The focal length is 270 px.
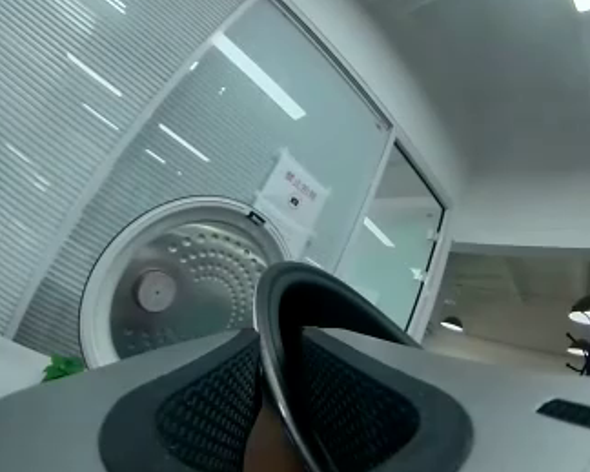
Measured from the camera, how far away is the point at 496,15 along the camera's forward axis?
4.296ft

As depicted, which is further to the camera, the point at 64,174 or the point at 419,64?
the point at 419,64

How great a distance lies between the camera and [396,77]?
1569 mm

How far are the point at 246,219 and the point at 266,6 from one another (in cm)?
125.9

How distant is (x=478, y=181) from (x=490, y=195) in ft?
0.68

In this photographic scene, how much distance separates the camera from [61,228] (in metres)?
0.69

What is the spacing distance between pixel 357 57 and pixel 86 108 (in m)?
1.39

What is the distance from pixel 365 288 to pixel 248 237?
1421 millimetres

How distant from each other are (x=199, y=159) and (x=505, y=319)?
6068 mm

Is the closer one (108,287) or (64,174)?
(108,287)

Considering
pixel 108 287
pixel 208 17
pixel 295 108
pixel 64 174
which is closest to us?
pixel 108 287

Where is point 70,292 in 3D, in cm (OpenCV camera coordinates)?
(-70.1, 20.2, 72.1)

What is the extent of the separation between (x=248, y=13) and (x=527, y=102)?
220.1cm

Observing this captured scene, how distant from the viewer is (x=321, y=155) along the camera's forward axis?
4.145 feet

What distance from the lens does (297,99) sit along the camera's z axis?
116.0 centimetres

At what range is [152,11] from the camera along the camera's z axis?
740 millimetres

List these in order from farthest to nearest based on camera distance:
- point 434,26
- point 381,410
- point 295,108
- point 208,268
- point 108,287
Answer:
point 434,26, point 295,108, point 208,268, point 108,287, point 381,410

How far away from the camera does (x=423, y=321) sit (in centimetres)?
191.3

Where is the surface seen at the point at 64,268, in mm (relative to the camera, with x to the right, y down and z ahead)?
(-710, 126, 706)

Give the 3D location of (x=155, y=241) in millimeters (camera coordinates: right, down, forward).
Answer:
(-138, 8, 257)

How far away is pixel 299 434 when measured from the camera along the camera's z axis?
94 mm

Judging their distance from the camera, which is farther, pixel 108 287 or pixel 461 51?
pixel 461 51

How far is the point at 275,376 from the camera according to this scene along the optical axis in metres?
0.11
